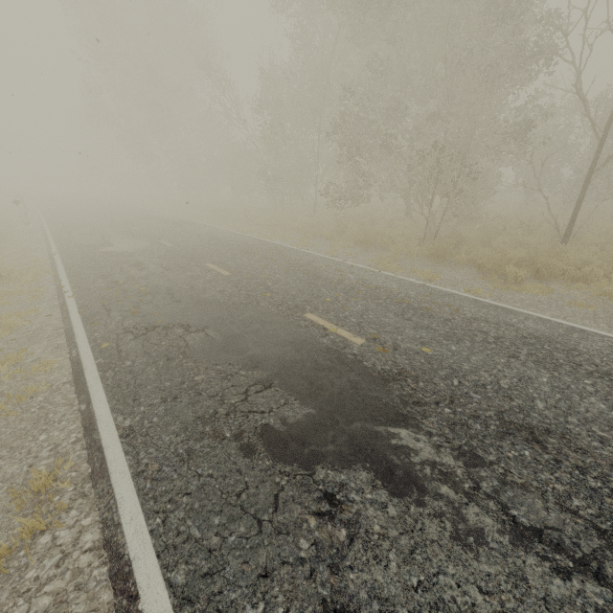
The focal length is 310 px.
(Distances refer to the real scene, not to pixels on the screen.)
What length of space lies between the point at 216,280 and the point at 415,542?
7168 millimetres

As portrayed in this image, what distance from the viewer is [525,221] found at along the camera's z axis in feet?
46.7

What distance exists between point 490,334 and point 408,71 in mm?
16291

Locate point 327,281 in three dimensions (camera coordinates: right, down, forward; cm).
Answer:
(54, -67, 804)

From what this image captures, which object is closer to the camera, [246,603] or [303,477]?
[246,603]

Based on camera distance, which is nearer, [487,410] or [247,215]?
[487,410]

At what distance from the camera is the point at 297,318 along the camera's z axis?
19.7 feet

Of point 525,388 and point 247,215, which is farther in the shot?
point 247,215

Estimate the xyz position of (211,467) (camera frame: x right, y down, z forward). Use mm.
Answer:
(-973, 1648, 3129)

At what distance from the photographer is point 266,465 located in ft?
10.2

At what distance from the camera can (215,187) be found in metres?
32.5

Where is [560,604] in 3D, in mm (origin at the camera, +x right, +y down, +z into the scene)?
(1698, 1993, 2047)

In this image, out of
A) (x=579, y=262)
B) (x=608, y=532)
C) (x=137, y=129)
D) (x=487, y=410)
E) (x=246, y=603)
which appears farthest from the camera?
(x=137, y=129)

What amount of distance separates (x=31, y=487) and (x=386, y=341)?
15.7 ft

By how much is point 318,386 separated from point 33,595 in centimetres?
312

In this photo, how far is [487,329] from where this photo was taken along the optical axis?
5.50m

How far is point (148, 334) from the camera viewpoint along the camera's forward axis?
18.7 feet

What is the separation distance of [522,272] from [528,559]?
7.47 m

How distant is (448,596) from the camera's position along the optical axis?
83.5 inches

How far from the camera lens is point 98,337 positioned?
575cm

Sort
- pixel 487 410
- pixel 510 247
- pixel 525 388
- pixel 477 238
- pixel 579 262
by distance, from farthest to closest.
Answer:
pixel 477 238
pixel 510 247
pixel 579 262
pixel 525 388
pixel 487 410

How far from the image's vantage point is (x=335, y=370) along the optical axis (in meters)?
4.46
